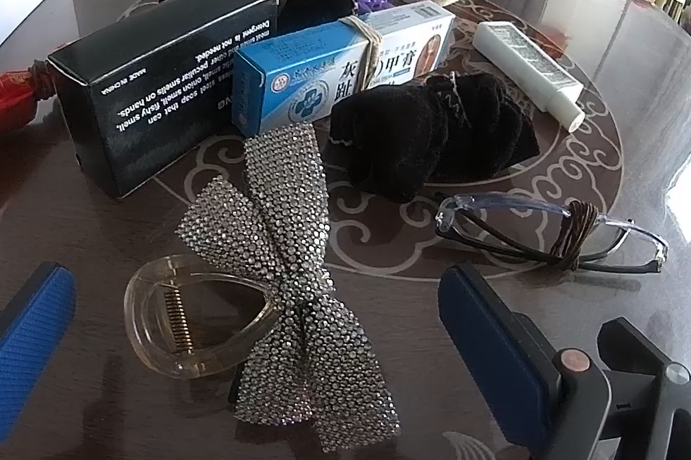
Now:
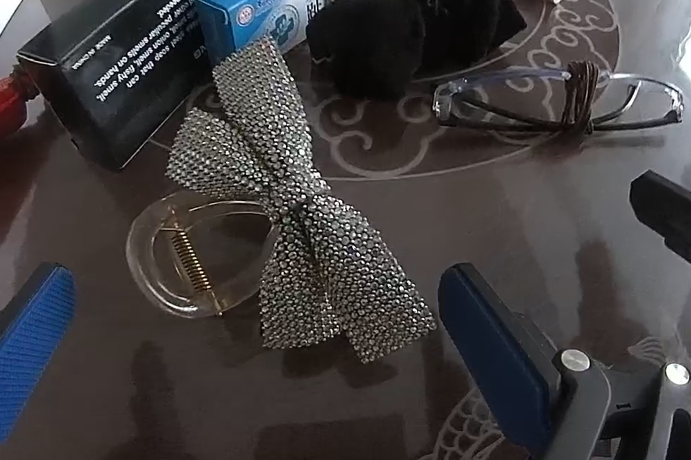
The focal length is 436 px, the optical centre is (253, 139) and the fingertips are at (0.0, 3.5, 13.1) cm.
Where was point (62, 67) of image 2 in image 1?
[91, 89]
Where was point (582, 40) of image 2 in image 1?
[586, 174]
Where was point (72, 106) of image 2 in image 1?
[87, 124]
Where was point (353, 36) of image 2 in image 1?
[381, 134]
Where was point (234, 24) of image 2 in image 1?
[268, 88]
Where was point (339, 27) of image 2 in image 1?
[369, 121]
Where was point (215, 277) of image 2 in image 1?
[198, 340]
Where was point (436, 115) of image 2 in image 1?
[436, 224]
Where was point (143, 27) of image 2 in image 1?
[178, 68]
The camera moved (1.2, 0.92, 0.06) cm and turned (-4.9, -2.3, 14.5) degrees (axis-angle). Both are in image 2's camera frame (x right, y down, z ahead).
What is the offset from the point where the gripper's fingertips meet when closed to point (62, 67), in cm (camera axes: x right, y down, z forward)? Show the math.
In image 1: (91, 89)
Lens distortion: too large to triangulate
Estimated depth ≈ 12.8 cm
Right of the camera ≈ -6.1 cm
Down from the camera ≈ -2.3 cm
Offset = (right, down, depth) − fingertips = (-6.1, -2.3, 12.8) − (0.0, 3.5, 13.1) = (-6.1, -5.8, -0.3) cm
Between the fingers? no
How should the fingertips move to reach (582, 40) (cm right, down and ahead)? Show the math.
In image 1: (586, 174)
Lens distortion: significant, but it mostly cancels in the depth
With the camera's turn undone = (586, 174) rotated by (4.9, 2.3, -14.5) degrees = (610, 48)
Parallax in x = 610 − 582 = 28 px
Pixels from centre = 610 − 253 = 357 px
Depth = (focal length × move right − pixels from centre × move ahead) / parallax = (436 × 1.2 − 357 × 0.06) / 28 = (523.2 − 21.42) / 28 = 501.78 / 28 = 17.9 cm
Right of the camera ≈ 17.6 cm
Down from the camera ≈ -5.3 cm
Offset = (right, down, depth) − fingertips = (17.6, -5.3, 17.9) − (0.0, 3.5, 13.1) = (17.6, -8.8, 4.8) cm
Between the fingers? no
